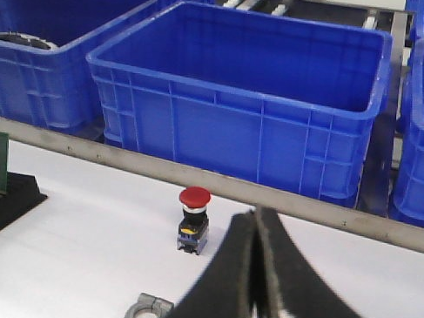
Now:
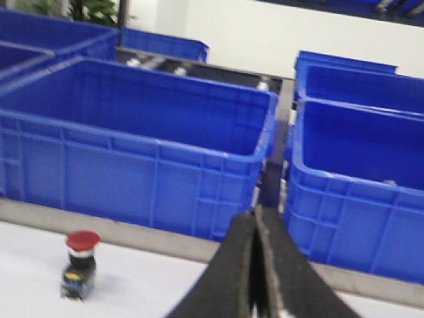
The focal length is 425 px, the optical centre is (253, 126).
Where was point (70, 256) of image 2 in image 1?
[185, 212]
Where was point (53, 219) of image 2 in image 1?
[166, 168]
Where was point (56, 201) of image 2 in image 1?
[168, 153]
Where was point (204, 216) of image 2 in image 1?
[311, 173]
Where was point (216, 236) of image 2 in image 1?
[324, 196]
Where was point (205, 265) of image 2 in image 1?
[311, 221]
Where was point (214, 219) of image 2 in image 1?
[322, 178]
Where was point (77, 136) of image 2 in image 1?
[184, 90]
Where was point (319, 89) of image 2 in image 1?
out of view
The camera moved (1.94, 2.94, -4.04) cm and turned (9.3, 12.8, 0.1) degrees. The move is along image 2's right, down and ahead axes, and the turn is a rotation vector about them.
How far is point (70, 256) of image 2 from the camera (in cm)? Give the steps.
Match in image 1: (185, 212)
Lens distortion: small
With the camera's turn undone = (185, 212) rotated by (-9.3, -12.8, -0.1) degrees = (76, 296)
Shift in y = 296 − 256 = 40 px
Pixels from centre = 296 − 126 = 170 px
Depth = (focal length × move down − pixels from centre × move ahead) ÷ shift = (425 × 2.94 − 170 × (-4.04)) ÷ 40 = (1249.5 − (-686.8)) ÷ 40 = 1936.3 ÷ 40 = 48.4 cm
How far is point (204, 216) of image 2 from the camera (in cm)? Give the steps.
Match in image 1: (311, 173)
Lens distortion: small
With the camera's turn undone = (311, 173) rotated by (-9.3, -12.8, -0.1) degrees = (216, 245)
Shift in y = 245 − 216 = 29 px
Pixels from centre = 245 − 126 = 119 px
Depth = (focal length × move down − pixels from centre × move ahead) ÷ shift = (425 × 2.94 − 119 × (-4.04)) ÷ 29 = (1249.5 − (-480.76)) ÷ 29 = 1730.26 ÷ 29 = 59.7 cm
